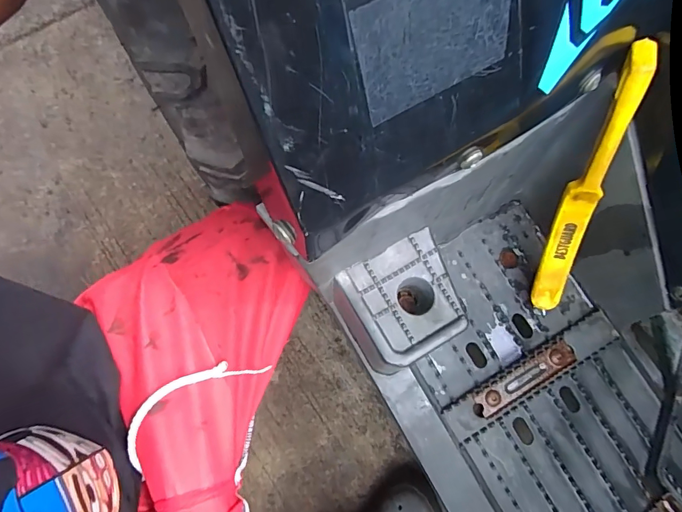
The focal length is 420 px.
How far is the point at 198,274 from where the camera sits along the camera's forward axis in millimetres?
401

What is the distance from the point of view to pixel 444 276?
14.92 inches

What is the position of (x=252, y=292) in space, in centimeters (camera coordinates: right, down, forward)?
(-8.6, 3.5, 41.2)

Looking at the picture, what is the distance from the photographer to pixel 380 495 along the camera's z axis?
0.66 m

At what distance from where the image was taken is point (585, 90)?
317 mm

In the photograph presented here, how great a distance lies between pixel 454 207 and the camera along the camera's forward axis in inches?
15.01

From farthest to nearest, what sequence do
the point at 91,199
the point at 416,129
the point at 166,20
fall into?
the point at 91,199, the point at 166,20, the point at 416,129

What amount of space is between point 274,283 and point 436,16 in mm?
290

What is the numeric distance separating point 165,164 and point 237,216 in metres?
0.42

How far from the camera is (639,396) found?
44.8 centimetres

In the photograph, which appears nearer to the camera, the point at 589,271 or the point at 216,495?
the point at 216,495

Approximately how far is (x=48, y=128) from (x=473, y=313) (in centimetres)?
80.6

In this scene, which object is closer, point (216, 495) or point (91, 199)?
point (216, 495)

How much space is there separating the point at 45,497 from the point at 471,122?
0.985 feet

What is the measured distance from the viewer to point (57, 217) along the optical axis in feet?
2.45

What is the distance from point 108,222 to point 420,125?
0.69 m

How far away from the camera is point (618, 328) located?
17.79 inches

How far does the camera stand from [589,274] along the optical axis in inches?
17.93

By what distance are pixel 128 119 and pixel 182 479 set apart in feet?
2.24

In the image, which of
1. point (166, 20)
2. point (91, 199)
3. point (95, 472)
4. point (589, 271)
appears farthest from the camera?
point (91, 199)

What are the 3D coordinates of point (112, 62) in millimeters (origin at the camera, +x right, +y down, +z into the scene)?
(-436, -370, 808)

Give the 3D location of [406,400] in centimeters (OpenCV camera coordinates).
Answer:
(6.5, 14.3, 41.9)

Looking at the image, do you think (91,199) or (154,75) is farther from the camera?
(91,199)
